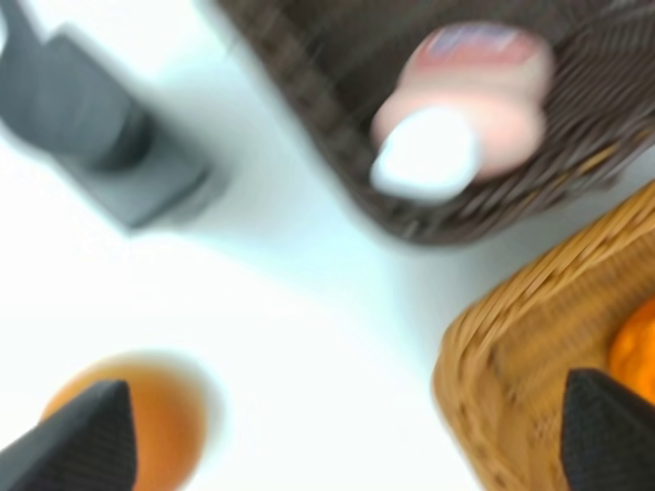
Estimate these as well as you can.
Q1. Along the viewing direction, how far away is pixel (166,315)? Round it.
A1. 29 cm.

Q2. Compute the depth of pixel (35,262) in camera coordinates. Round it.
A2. 28 cm.

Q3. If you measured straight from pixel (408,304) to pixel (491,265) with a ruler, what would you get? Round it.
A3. 5 cm.

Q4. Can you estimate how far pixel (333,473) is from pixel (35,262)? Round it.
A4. 17 cm.

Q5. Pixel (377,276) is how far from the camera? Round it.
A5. 31 cm.

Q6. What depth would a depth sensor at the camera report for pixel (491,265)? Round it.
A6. 32 cm.

